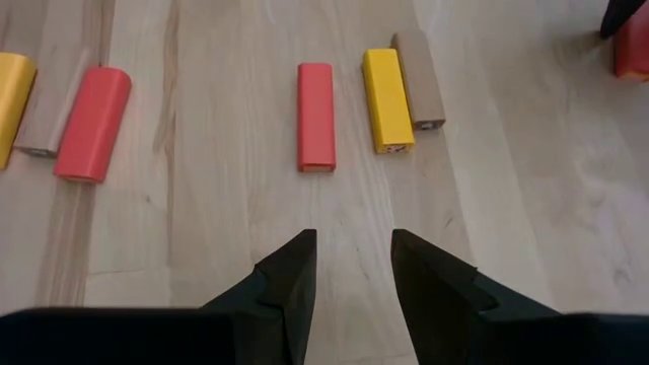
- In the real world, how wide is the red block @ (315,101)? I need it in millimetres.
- 24 millimetres
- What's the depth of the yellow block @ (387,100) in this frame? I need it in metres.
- 0.223 metres
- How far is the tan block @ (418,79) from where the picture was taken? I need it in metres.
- 0.231 metres
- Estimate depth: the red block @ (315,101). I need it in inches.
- 8.6 inches
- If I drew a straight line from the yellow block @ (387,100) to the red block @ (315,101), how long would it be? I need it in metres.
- 0.049 metres
